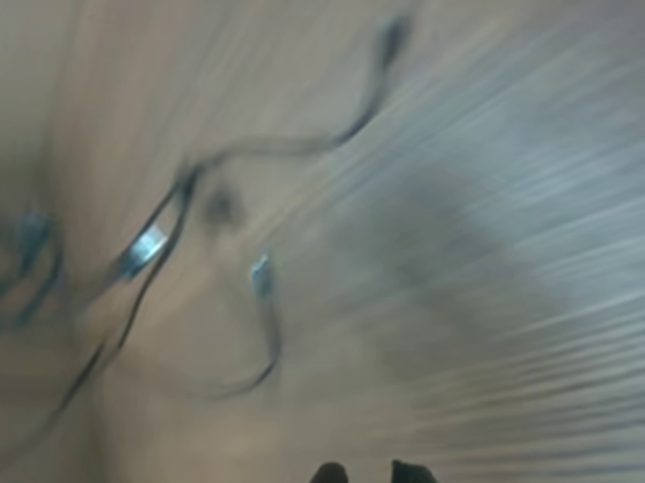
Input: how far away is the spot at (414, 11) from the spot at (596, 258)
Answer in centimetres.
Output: 15.0 cm
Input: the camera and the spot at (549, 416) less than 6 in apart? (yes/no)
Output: no
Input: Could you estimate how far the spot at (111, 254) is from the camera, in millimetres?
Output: 839 mm
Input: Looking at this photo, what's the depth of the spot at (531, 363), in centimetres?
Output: 28.6 cm
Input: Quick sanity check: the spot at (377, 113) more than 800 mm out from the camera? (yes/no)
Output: no
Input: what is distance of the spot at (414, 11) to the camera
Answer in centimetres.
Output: 32.0 cm
